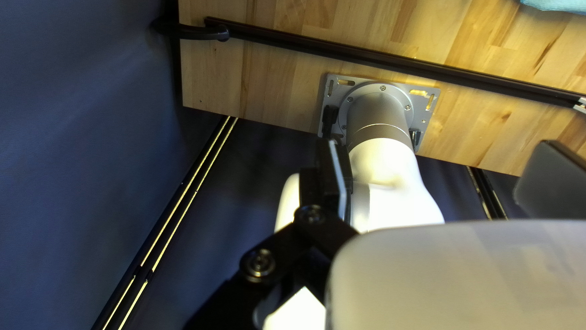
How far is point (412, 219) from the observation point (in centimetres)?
34.2

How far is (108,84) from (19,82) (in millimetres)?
133

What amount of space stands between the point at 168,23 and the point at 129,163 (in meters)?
0.223

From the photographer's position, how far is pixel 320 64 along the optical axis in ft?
1.817

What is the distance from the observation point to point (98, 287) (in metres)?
0.540

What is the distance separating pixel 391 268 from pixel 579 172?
0.316 feet

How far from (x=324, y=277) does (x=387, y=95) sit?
46.4 centimetres

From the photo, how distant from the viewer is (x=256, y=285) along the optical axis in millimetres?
91

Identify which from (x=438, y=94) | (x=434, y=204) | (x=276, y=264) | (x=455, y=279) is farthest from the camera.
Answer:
(x=438, y=94)

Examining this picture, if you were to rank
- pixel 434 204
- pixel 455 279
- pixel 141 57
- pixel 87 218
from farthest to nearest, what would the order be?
1. pixel 141 57
2. pixel 87 218
3. pixel 434 204
4. pixel 455 279

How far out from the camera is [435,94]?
0.554 m

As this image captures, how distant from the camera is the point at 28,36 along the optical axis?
1.023 feet

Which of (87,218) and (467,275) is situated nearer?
(467,275)

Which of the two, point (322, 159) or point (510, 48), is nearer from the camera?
point (322, 159)

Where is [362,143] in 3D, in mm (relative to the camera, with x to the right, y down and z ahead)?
(91, -29, 453)

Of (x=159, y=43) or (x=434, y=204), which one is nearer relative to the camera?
(x=434, y=204)

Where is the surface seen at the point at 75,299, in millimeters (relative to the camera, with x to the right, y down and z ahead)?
(-306, 189, 483)

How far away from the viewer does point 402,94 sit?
1.769ft

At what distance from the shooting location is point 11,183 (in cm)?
33.0

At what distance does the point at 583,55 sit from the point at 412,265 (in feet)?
1.973

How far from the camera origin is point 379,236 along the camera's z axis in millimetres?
78

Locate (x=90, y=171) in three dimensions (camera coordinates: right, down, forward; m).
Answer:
(-0.265, 0.009, 0.448)

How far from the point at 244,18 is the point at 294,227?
19.49 inches
